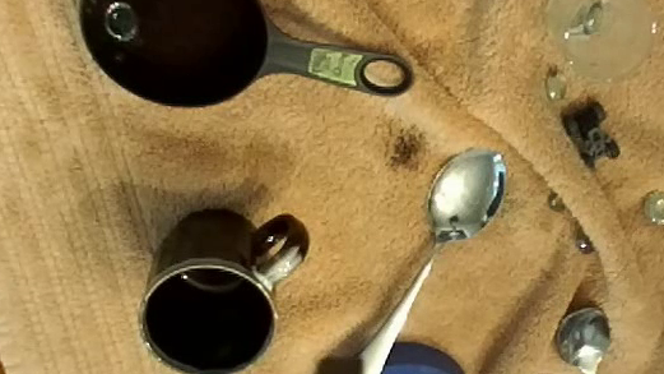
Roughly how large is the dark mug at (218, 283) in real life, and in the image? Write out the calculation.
Physical span ~ 9.7 cm
Edge pixels: (183, 372), (245, 218)
Span in pixels = sqrt((245 - 183)**2 + (372 - 218)**2) = 166 px
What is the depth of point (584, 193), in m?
0.57
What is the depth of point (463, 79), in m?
0.53
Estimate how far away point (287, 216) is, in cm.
52.9
